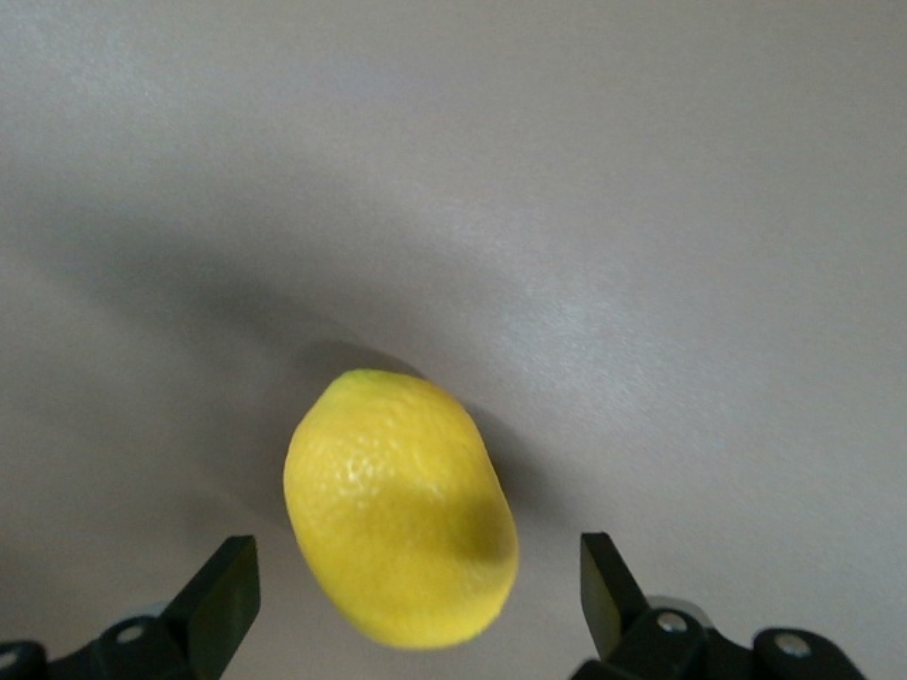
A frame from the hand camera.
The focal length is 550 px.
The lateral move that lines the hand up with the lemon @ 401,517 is 0.4 cm to the left.
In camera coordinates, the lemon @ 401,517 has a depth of 14.3 cm.
